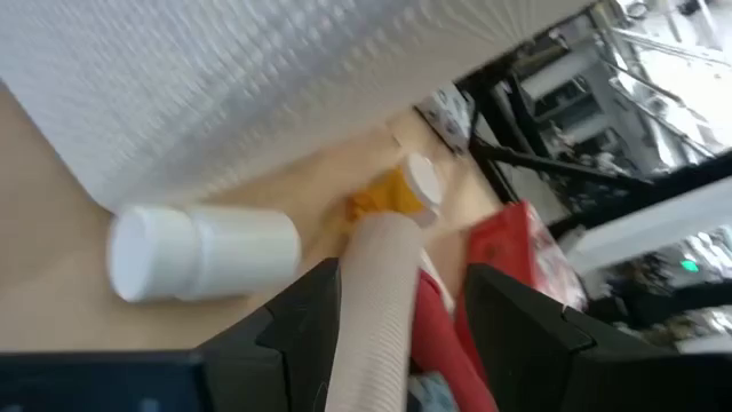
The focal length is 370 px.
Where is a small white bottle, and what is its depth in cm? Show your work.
Pixel: (201, 252)
Edge pixels: (204, 206), (204, 298)
Apparent size = 298 − 206 = 92 px
Physical size ≈ 4.1 cm
Distance = focal length × physical size / apparent size = 370 × 4.1 / 92 = 16.5 cm
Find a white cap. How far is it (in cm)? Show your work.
Pixel: (153, 238)
Edge pixels: (153, 206), (153, 299)
Apparent size = 299 − 206 = 93 px
Physical size ≈ 3.8 cm
Distance = focal length × physical size / apparent size = 370 × 3.8 / 93 = 15.1 cm
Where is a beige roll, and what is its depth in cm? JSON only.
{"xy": [380, 261], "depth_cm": 25.2}
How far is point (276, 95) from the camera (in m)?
0.110
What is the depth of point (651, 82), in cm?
382.1
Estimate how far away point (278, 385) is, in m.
0.055
